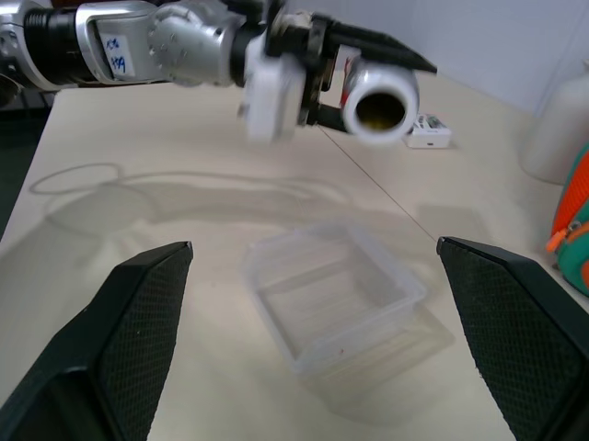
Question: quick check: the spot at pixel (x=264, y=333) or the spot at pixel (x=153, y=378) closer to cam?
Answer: the spot at pixel (x=153, y=378)

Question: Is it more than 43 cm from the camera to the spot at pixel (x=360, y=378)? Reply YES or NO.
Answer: NO

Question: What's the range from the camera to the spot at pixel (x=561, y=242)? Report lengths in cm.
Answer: 33.1 cm

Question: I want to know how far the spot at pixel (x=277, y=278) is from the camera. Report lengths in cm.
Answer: 32.7 cm

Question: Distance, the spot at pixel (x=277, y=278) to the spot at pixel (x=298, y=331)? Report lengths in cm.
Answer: 5.8 cm

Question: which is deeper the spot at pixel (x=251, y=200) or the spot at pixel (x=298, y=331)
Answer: the spot at pixel (x=251, y=200)

